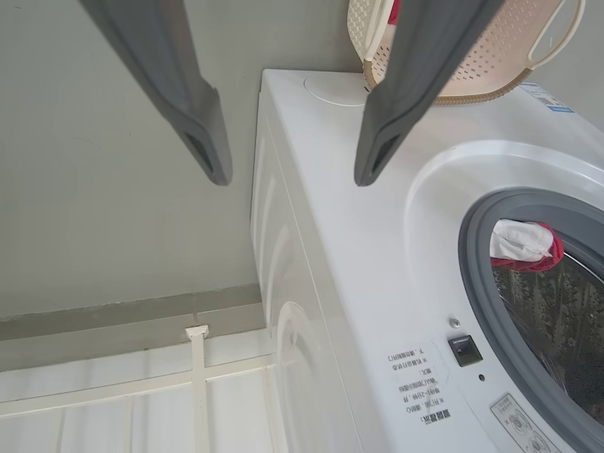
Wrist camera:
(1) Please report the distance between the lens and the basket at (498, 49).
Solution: 0.46 meters
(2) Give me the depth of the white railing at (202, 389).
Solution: 0.99 meters
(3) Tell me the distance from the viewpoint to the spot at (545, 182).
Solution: 0.41 meters
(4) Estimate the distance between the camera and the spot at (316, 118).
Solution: 0.38 meters
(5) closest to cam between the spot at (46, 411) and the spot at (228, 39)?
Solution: the spot at (228, 39)
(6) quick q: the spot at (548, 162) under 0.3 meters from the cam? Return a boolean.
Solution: false
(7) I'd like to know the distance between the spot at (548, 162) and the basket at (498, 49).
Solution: 0.20 meters
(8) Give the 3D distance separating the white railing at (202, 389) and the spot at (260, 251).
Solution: 0.62 meters
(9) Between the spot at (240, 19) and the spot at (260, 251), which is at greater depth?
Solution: the spot at (260, 251)
